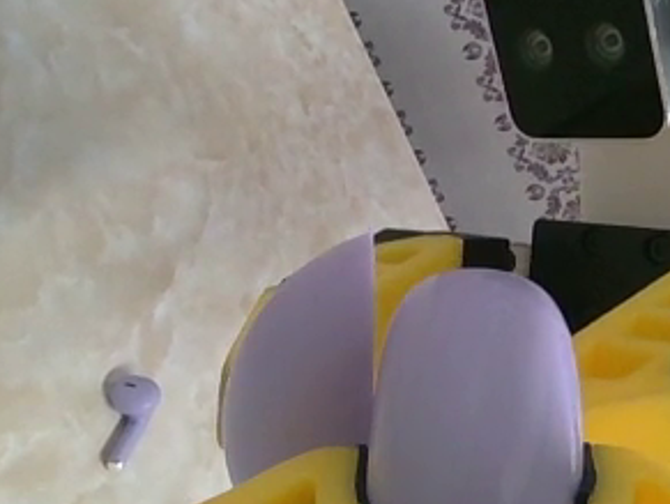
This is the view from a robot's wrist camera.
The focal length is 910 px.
* **shallower of pixel [362, 203] and pixel [358, 449]:** pixel [358, 449]
* **depth of pixel [661, 21]:** 165 mm
* **pixel [307, 118] minus pixel [47, 130] depth:** 168 mm
* **pixel [661, 21] / pixel [307, 118] distance:** 359 mm
* **camera range to pixel [141, 486]:** 333 mm
